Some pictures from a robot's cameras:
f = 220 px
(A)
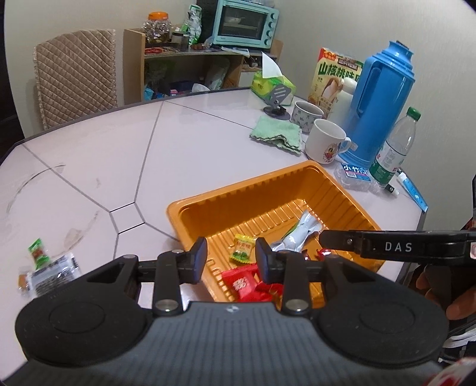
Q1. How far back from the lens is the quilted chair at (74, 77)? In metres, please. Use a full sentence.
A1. The camera depth at the quilted chair at (74, 77) is 0.778 m.

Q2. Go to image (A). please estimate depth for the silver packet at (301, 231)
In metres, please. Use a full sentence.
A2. The silver packet at (301, 231) has a depth from the camera of 0.316 m.

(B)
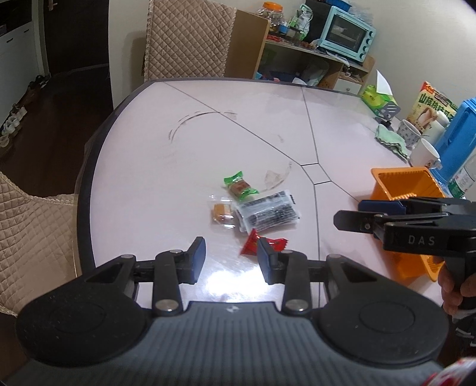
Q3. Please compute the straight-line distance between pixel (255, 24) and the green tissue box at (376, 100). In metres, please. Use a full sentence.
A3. The segment joining pixel (255, 24) and the green tissue box at (376, 100) has a length of 0.683 m.

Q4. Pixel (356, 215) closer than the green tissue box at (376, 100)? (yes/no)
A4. yes

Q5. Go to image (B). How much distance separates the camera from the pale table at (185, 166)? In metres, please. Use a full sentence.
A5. Relative to the camera, the pale table at (185, 166) sits at a depth of 0.327 m.

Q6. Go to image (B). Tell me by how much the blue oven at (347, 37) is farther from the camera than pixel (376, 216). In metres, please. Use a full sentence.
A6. The depth of the blue oven at (347, 37) exceeds that of pixel (376, 216) by 0.898 m.

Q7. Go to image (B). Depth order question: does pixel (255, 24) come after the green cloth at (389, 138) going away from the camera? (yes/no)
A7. yes

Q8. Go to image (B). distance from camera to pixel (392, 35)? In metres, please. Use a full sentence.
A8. The camera sees pixel (392, 35) at a depth of 0.905 m.

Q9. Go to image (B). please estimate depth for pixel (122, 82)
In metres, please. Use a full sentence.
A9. The distance from the camera to pixel (122, 82) comes out to 1.171 m.

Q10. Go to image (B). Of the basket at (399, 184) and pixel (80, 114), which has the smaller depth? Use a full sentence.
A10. The nearer to the camera, of the basket at (399, 184) and pixel (80, 114), is the basket at (399, 184).

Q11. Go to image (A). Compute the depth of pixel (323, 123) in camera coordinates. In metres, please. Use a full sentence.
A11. Looking through the camera, pixel (323, 123) is about 0.492 m away.

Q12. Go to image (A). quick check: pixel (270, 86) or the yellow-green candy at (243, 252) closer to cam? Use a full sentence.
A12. Comparing how far pixel (270, 86) and the yellow-green candy at (243, 252) are from the camera, the nearer is the yellow-green candy at (243, 252).

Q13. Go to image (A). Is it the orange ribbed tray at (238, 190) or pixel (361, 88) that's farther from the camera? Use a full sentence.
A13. From the camera's viewpoint, the farther of the orange ribbed tray at (238, 190) and pixel (361, 88) is pixel (361, 88).

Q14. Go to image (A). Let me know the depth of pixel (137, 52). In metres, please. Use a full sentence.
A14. The depth of pixel (137, 52) is 0.826 m.

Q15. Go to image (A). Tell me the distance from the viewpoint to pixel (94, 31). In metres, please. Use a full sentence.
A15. The camera sees pixel (94, 31) at a depth of 0.699 m.

